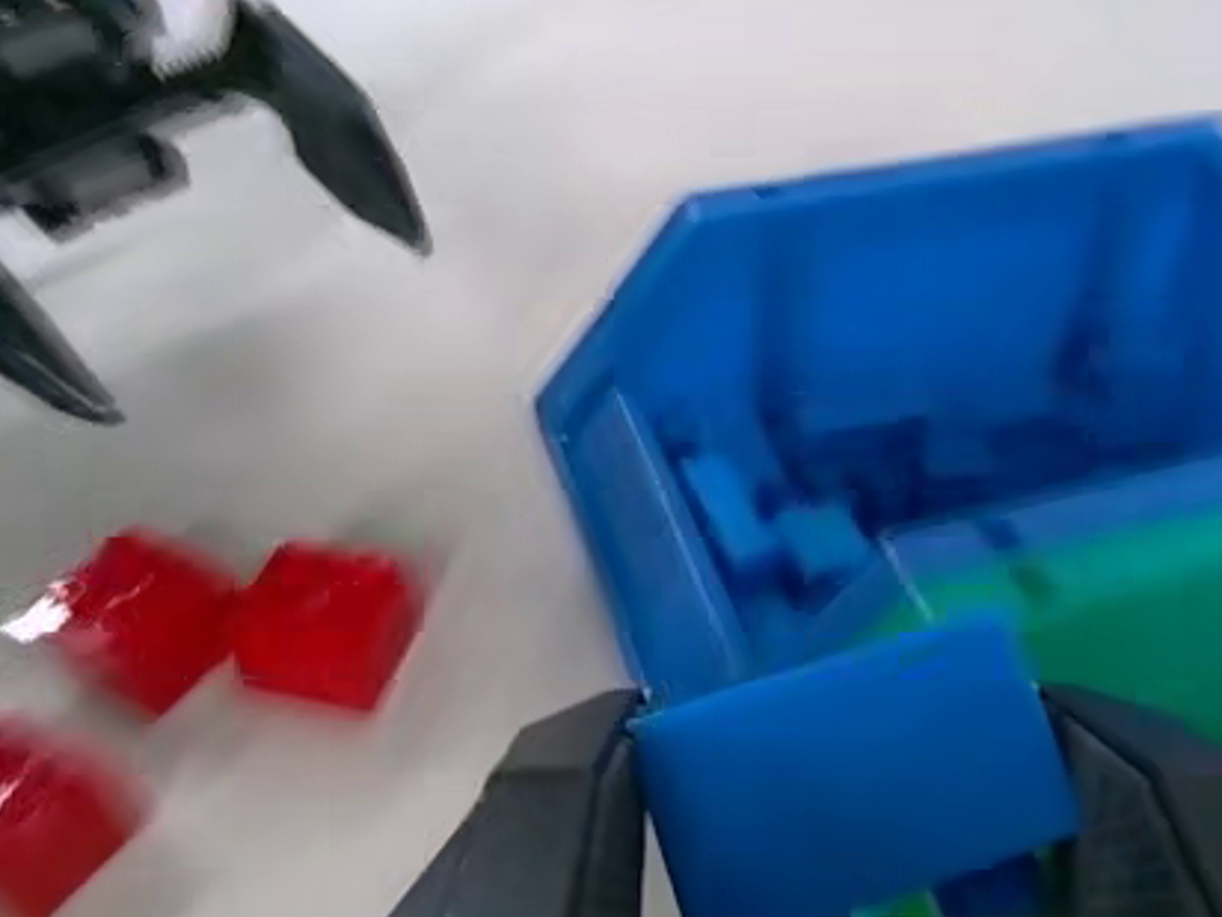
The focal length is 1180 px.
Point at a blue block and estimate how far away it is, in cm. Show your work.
Position in the image: (855, 781)
Opposite edges: (663, 846), (1046, 718)
Apparent span = √((1046 − 663)² + (846 − 718)²) = 404 px
Real span ≈ 3.2 cm
Distance from the camera = focal length × real span ÷ apparent span = 1180 × 3.2 ÷ 404 = 9.3 cm
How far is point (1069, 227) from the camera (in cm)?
27.8
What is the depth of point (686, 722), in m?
0.093
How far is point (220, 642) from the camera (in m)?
0.258
